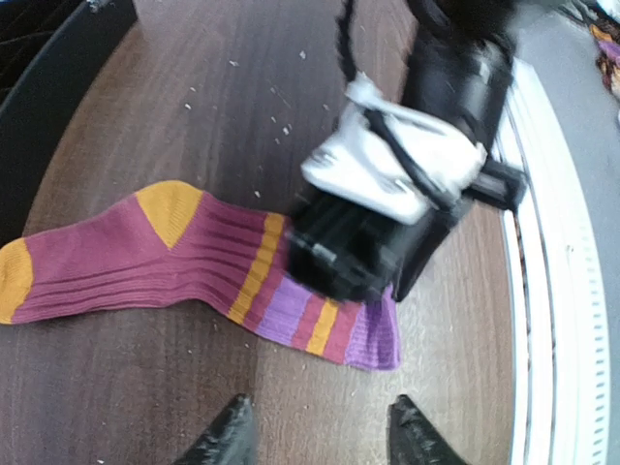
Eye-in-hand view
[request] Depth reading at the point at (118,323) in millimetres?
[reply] 184
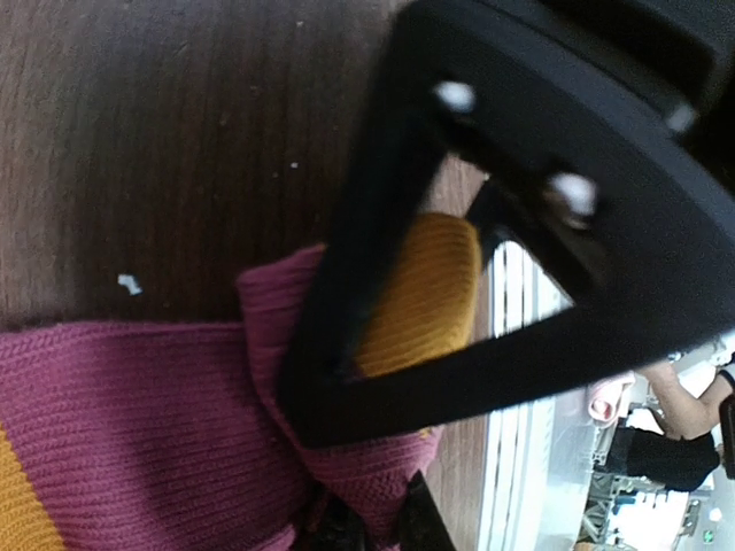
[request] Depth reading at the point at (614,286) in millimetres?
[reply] 35
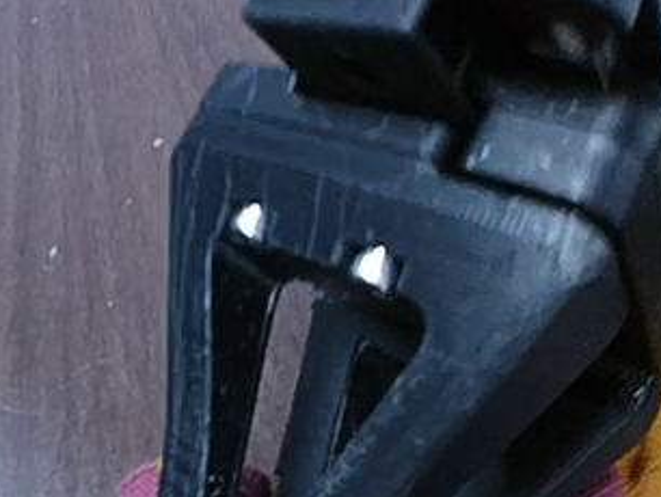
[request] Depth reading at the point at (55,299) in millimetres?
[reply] 170
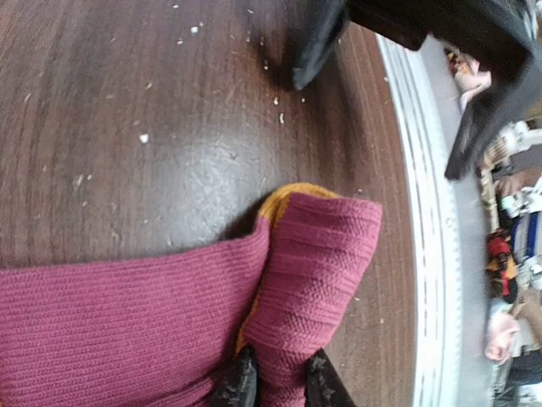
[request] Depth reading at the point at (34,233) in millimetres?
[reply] 63
